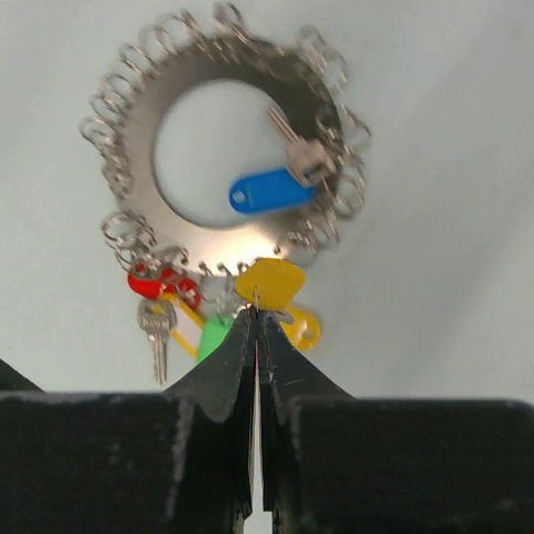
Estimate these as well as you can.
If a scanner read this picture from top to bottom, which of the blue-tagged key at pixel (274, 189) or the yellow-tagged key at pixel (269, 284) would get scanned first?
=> the blue-tagged key
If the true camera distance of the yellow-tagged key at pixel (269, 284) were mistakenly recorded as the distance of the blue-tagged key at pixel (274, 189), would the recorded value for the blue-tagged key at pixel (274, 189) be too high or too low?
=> too low
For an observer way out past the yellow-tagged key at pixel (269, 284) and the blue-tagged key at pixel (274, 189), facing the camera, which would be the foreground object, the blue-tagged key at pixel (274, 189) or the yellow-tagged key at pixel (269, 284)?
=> the blue-tagged key
